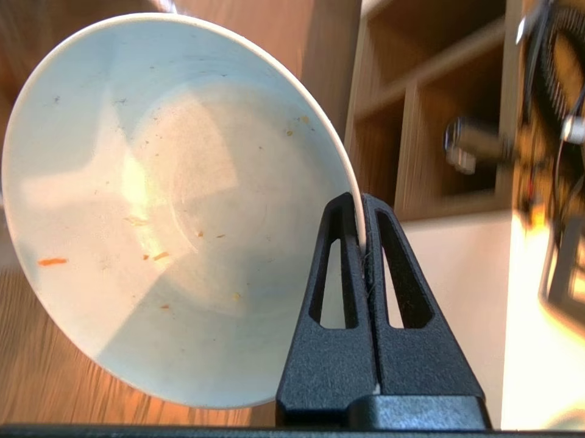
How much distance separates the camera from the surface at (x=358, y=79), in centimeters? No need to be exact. 66 centimeters
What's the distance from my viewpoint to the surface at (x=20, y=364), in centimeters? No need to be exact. 51 centimeters
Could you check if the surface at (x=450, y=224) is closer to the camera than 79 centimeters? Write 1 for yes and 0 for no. 1
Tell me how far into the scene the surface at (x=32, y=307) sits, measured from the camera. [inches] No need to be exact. 21 inches
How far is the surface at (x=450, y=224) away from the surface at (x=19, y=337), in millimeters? 537 millimeters
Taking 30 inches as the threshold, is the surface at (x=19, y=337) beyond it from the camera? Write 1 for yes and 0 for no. 0
